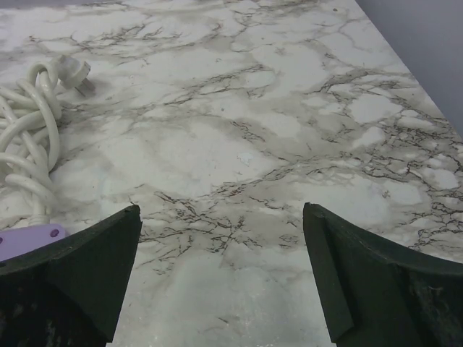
> Say the purple power strip is blown leftward. Does it drift toward the edge or the middle of the image?
the edge
> Should a person facing the camera turn right to look at the purple power strip?
yes
> If you ran a tape measure from the lens to each object, which of the white plug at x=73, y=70 or the purple power strip would give the smaller reading?
the purple power strip
> Suppose the image is mirrored top-to-bottom; is the purple power strip then positioned higher in it than the white plug?
yes
